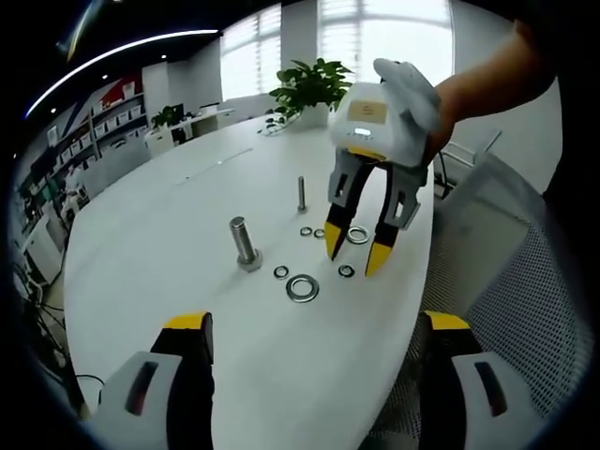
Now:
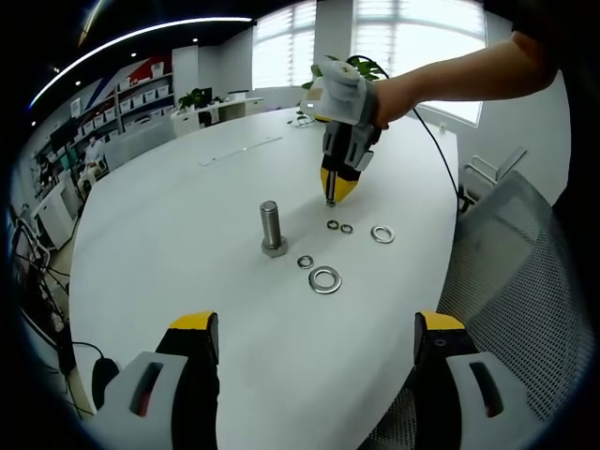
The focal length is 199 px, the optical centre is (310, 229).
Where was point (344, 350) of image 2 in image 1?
[328, 355]
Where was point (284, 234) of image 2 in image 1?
[258, 247]
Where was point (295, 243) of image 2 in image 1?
[270, 254]
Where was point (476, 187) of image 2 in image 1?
[453, 172]
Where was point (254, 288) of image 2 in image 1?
[234, 304]
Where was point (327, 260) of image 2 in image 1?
[303, 268]
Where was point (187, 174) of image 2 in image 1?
[163, 196]
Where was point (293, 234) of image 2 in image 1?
[268, 246]
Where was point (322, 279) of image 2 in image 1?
[300, 288]
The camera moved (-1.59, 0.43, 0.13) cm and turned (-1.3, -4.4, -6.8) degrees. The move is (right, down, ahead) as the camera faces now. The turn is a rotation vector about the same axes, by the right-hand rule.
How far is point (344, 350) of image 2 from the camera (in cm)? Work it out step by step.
In image 1: (328, 355)
Lens distortion: too large to triangulate
Depth ≈ 15.6 cm
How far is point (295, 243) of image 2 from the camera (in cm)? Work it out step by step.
In image 1: (270, 254)
Lens distortion: small
Without the rotation = (270, 254) rotated by (1.3, 4.4, 6.8) degrees = (283, 245)
Disparity in x = 283 - 295 = -12 px
Pixels from centre = 283 - 310 = -27 px
Depth = (focal length * move right - pixels from centre * move ahead) / disparity = (199 * (-1.59) - (-27) * 0.13) / (-12) = (-316.41 - (-3.51)) / (-12) = -312.9 / (-12) = 26.1 cm
